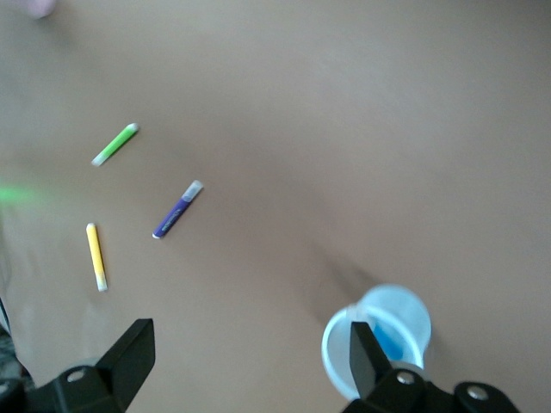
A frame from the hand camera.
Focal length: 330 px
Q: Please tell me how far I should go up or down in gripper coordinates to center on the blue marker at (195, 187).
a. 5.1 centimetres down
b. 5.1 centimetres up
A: b. 5.1 centimetres up
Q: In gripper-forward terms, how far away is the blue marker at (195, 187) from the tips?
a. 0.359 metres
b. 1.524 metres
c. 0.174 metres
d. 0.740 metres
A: a. 0.359 metres
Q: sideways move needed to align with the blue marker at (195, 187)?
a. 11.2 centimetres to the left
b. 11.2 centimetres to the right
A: a. 11.2 centimetres to the left
